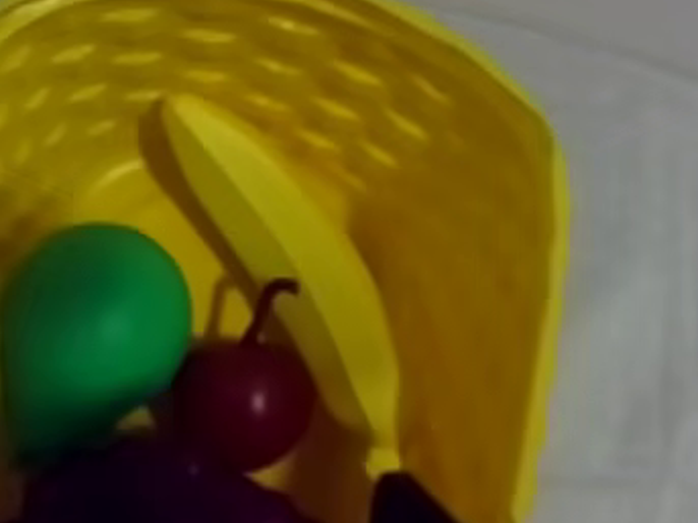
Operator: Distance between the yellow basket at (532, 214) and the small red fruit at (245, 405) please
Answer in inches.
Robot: 4.5 in.
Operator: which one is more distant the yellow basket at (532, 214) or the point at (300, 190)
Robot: The point at (300, 190).
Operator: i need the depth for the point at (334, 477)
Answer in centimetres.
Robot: 27.5 cm.
